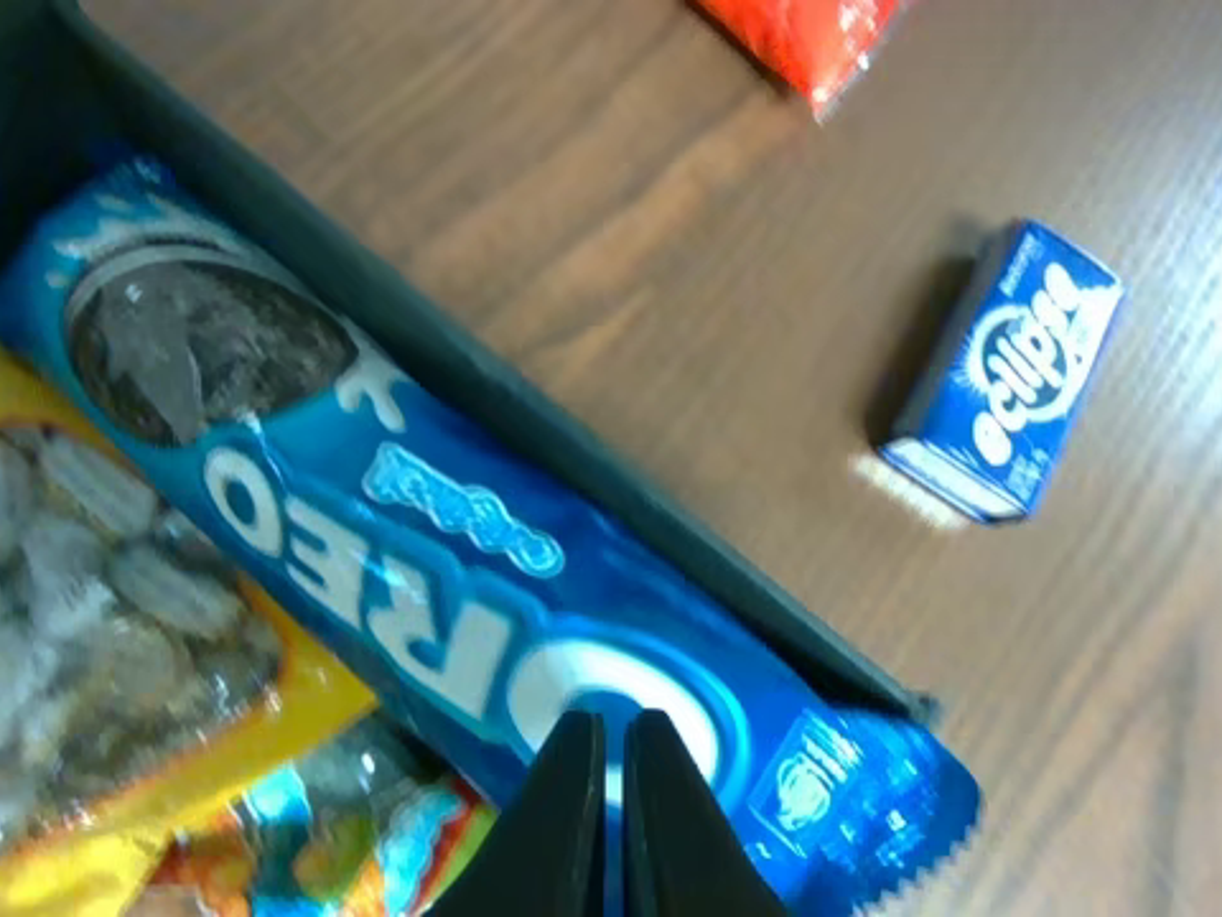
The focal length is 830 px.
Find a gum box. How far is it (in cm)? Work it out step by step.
Position in the image: (1006, 370)
Edge pixels: (943, 507), (1078, 247)
Apparent span = √((1078 − 943)² + (507 − 247)²) = 293 px
Physical span ≈ 8.2 cm
Depth = focal length × physical span ÷ apparent span = 830 × 8.2 ÷ 293 = 23.2 cm
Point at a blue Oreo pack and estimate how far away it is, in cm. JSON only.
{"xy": [426, 551], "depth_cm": 12.2}
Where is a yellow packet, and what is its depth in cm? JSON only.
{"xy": [19, 612], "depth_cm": 13.9}
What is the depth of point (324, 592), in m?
0.127
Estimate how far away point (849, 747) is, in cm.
12.1
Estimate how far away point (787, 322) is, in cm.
22.9
